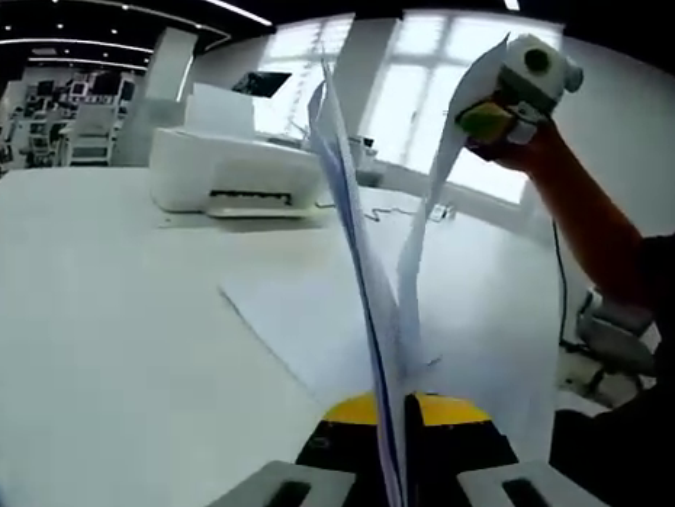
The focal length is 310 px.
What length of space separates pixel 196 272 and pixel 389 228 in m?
0.598

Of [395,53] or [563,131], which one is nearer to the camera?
[563,131]

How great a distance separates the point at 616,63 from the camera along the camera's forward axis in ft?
4.399

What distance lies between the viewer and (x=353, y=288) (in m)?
0.420

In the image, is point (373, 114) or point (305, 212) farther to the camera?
point (373, 114)

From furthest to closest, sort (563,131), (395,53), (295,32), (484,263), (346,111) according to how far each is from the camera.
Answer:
(295,32) → (346,111) → (395,53) → (563,131) → (484,263)

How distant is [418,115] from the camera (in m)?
2.584

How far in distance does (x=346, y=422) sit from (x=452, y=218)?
4.741 feet

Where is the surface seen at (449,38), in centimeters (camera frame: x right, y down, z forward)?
(96.8, -209.7, 228.2)

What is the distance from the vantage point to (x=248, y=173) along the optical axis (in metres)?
0.615

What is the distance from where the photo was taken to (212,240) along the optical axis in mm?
456

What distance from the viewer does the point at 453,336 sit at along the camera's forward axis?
13.52 inches

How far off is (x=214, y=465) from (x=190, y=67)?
24.224ft

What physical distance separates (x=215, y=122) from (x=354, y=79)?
8.980ft

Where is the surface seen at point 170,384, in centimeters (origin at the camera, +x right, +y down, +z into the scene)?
(-12.6, 9.2, 18.5)

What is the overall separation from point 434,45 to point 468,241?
2494mm

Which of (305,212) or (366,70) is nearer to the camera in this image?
(305,212)

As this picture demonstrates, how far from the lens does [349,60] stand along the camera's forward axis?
2.985 meters

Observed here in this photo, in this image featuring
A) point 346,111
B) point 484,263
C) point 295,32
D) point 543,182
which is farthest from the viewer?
point 295,32

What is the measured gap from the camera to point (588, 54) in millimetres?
1497

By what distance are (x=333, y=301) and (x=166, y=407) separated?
0.239 m

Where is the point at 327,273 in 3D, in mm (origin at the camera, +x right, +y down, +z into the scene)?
(-15, 29, 447)

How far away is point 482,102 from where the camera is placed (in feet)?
0.591
